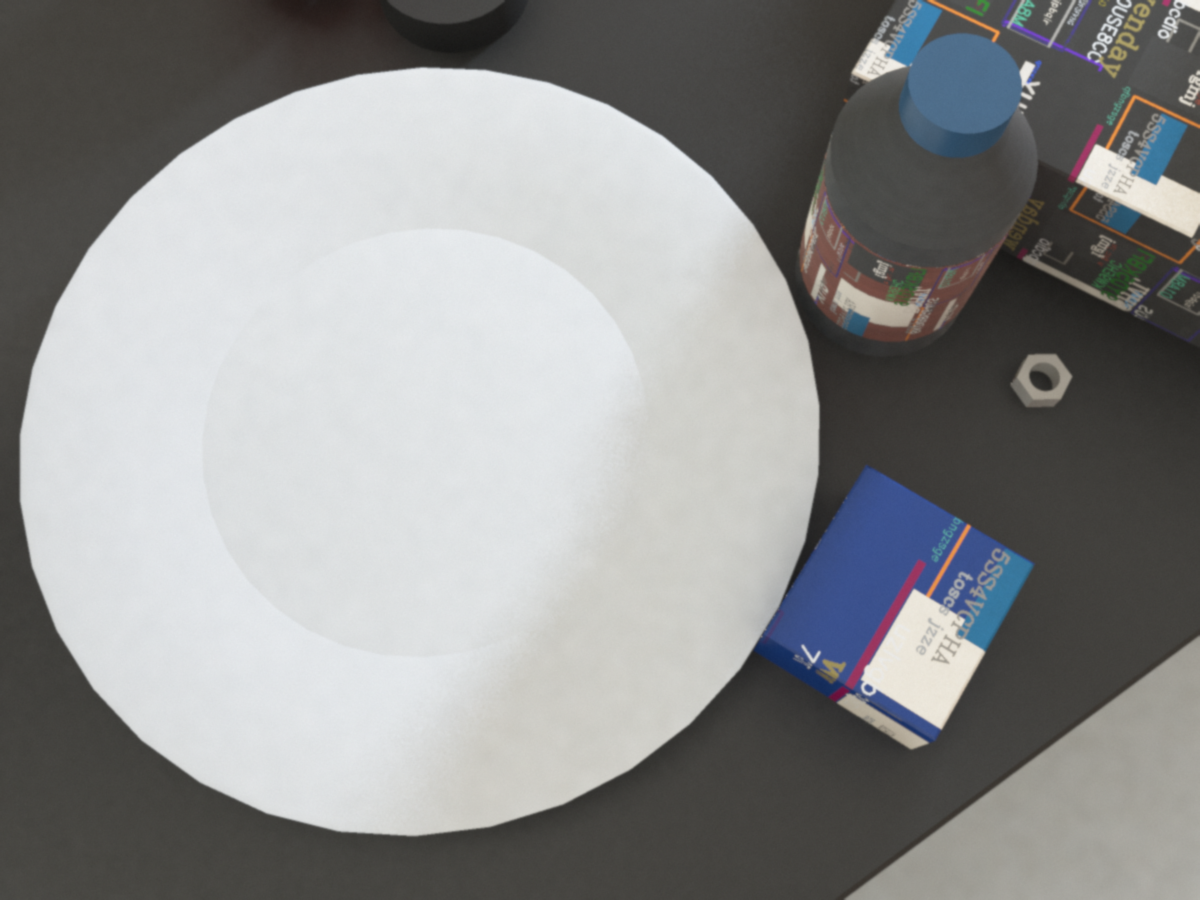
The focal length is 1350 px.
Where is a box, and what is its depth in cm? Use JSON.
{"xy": [894, 609], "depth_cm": 41.0}
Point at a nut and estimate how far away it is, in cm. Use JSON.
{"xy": [1048, 368], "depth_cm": 46.4}
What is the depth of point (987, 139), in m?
0.359
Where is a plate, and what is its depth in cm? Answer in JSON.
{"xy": [419, 451], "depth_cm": 46.1}
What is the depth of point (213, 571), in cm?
44.9
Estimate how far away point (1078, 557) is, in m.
0.450
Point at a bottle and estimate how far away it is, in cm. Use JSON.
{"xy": [916, 197], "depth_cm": 37.8}
